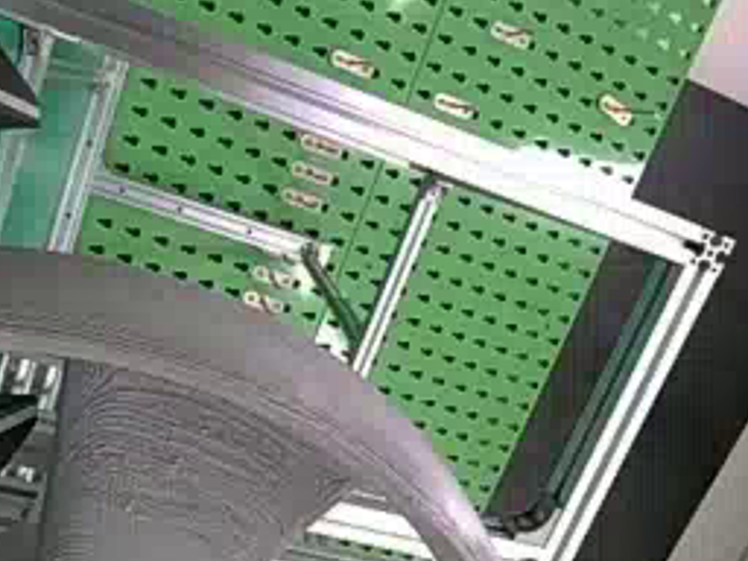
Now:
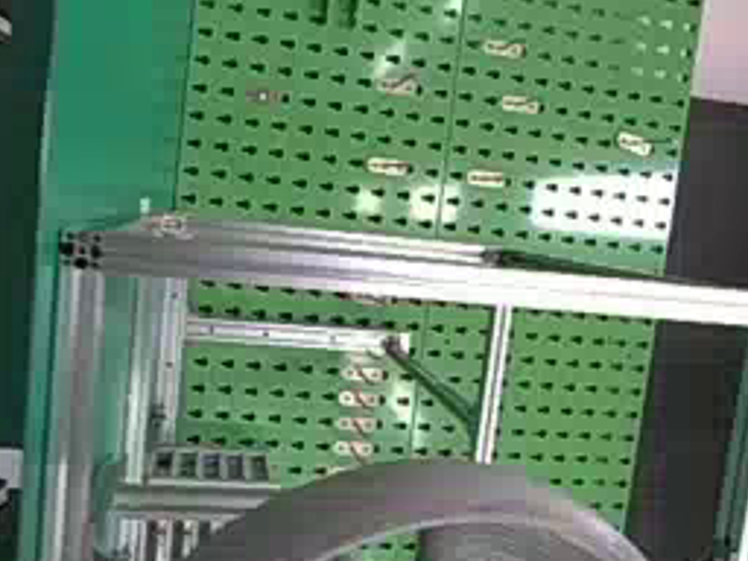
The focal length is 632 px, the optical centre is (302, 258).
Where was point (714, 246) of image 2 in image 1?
hidden
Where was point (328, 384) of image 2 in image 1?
[235, 278]
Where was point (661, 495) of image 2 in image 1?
[539, 467]
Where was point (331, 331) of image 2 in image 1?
[249, 224]
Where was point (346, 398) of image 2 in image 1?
[250, 299]
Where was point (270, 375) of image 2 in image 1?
[176, 255]
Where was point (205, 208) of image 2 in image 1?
hidden
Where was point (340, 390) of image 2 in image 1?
[246, 288]
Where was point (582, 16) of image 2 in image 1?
out of view
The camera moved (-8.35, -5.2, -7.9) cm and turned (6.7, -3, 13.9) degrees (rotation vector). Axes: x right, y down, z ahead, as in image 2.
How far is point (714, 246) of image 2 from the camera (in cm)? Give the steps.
In image 1: hidden, so can't triangulate
Depth ≈ 137.1 cm
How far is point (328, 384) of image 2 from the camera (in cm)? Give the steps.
In image 1: (235, 278)
Lens distortion: small
Corrected for the turn = (235, 278) rotated by (-6.7, 3, -13.9) degrees = (283, 363)
Parallax in x = 283 - 328 = -45 px
Pixels from centre = 283 - 302 = -19 px
Depth = (focal length × move right - pixels from centre × move ahead) / parallax = (632 × (-8.35) - (-19) × (-7.9)) / (-45) = (-5277.2 - 150.1) / (-45) = -5427.3 / (-45) = 120.6 cm
